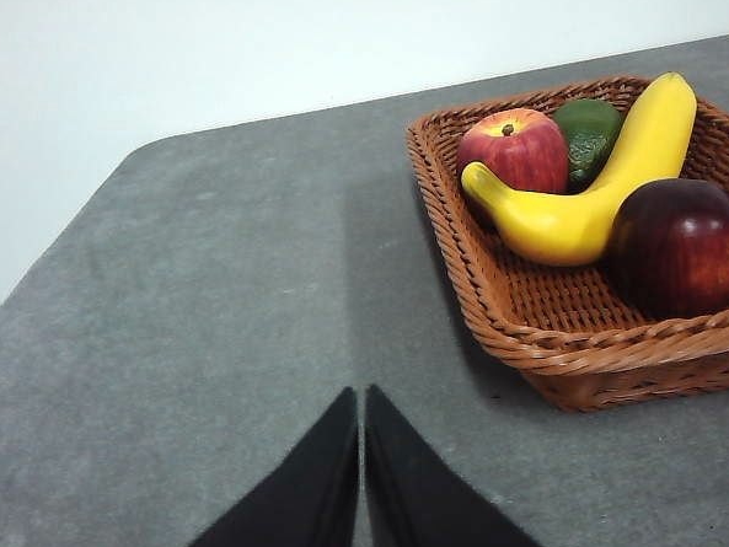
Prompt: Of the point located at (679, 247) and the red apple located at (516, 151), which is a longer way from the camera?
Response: the red apple

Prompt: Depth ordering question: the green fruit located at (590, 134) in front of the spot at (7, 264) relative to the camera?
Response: yes

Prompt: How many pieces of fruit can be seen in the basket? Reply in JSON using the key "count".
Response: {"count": 4}

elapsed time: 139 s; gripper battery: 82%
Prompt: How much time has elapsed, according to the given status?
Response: The elapsed time is 139 s.

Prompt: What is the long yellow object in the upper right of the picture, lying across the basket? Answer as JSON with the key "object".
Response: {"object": "banana"}

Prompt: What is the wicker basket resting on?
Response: A gray table

